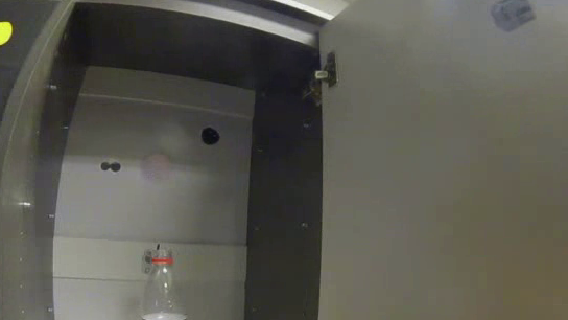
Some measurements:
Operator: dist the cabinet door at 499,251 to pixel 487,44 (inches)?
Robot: ~7.6 in
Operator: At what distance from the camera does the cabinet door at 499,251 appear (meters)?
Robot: ~0.196 m
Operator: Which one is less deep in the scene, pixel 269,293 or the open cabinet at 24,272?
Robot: the open cabinet at 24,272
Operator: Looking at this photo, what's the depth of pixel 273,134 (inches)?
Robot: ~24.0 in
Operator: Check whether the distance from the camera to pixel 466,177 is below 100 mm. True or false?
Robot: false
